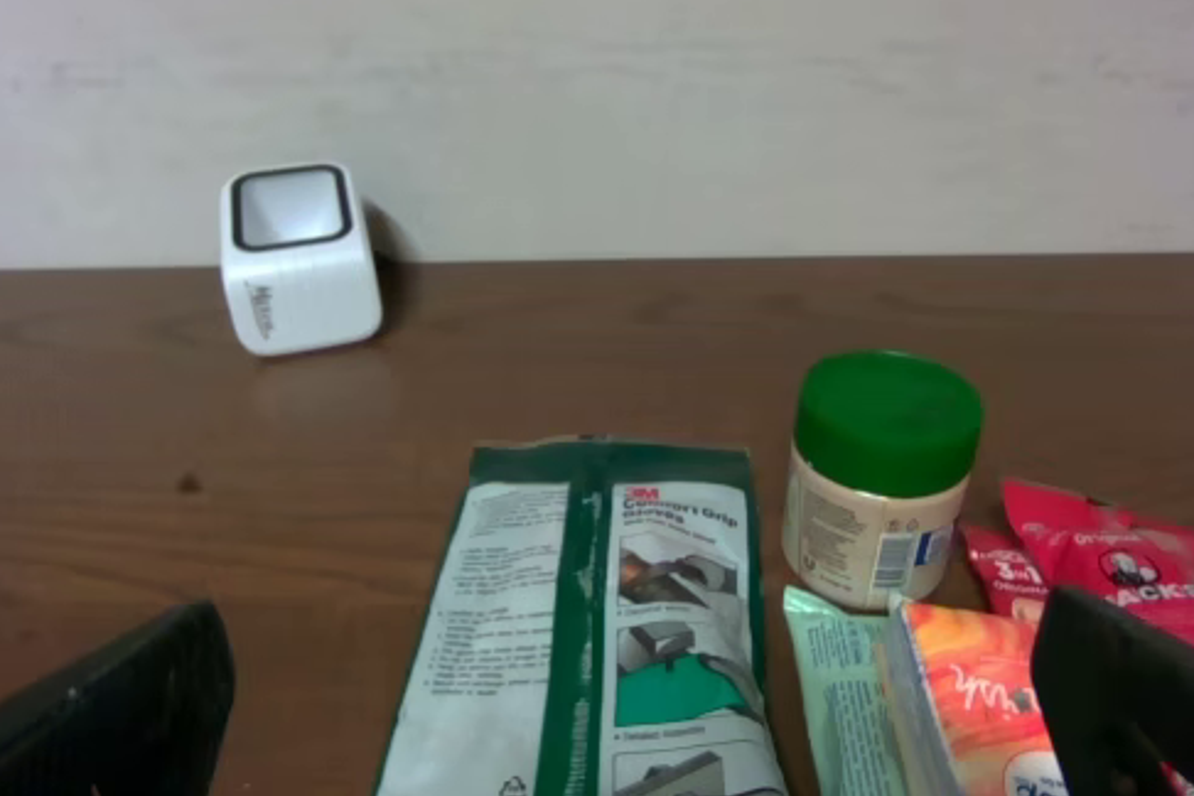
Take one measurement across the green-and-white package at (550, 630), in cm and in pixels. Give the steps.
Physical span ≈ 12.7 cm
Opposite edges: (423, 630), (760, 630)
Span in pixels = 760 - 423 = 337 px
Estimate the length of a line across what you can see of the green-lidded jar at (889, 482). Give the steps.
Physical span ≈ 6.0 cm
Opposite edges: (792, 463), (961, 496)
Span in pixels = sqrt((961 - 792)^2 + (496 - 463)^2) = 172 px
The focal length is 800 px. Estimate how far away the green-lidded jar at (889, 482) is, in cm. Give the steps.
Distance = focal length * physical span / span in pixels = 800 * 6.0 / 172 = 27.9 cm
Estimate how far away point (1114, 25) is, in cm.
52.8
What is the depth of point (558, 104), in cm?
56.3
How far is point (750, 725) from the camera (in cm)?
25.2
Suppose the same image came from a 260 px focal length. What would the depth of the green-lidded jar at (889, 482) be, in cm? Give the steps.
Distance = focal length * physical span / span in pixels = 260 * 6.0 / 172 = 9.1 cm
